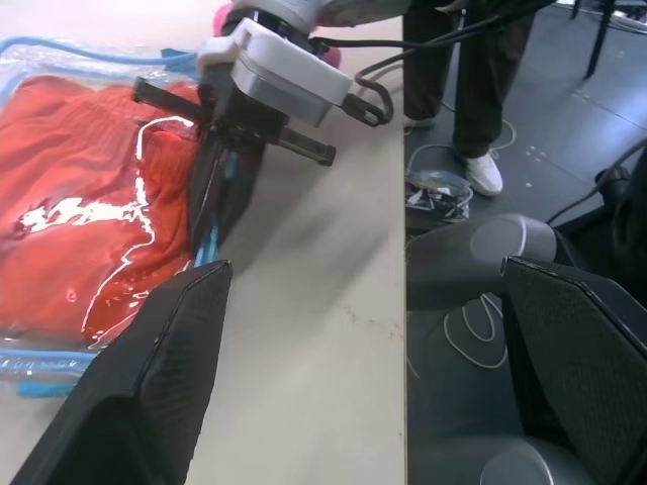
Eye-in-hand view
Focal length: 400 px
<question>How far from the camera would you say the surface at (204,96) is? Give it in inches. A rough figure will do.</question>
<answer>About 8 inches from the camera.</answer>
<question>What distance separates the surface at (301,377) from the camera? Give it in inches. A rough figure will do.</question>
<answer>The surface at (301,377) sits about 9 inches away.</answer>
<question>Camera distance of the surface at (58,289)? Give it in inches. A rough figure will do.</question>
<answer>It's about 7 inches away.</answer>
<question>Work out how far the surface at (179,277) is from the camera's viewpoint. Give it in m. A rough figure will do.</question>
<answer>The camera is 0.09 meters from the surface at (179,277).</answer>
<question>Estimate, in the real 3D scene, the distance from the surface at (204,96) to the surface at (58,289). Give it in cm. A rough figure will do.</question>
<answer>About 12 centimeters.</answer>
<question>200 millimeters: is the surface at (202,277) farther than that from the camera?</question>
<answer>No.</answer>
